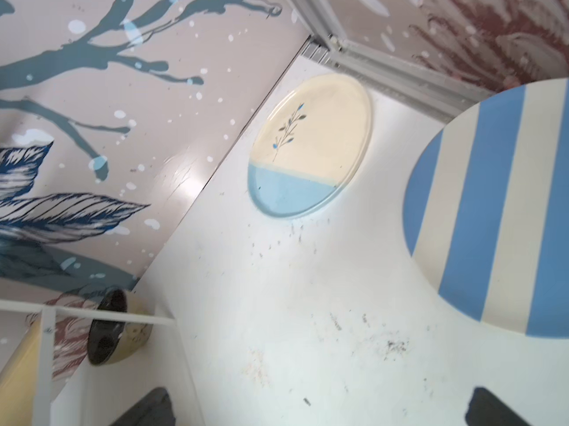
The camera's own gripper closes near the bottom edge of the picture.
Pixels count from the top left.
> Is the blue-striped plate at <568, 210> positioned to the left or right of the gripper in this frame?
I'd say right.
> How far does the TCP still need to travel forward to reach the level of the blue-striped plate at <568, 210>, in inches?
5.6 inches forward.
